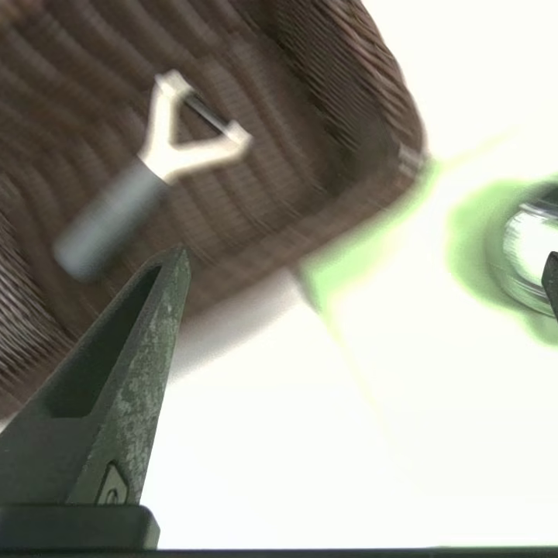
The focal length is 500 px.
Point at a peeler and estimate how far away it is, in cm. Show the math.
Position in the image: (98, 235)
Opposite edges: (67, 271), (208, 106)
Apparent span = sqrt((208 - 67)**2 + (271 - 106)**2) = 217 px
Real span ~ 14.4 cm
Depth = focal length * real span / apparent span = 500 * 14.4 / 217 = 33.2 cm
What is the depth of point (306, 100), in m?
0.33
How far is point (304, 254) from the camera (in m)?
0.23
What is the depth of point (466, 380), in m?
0.30
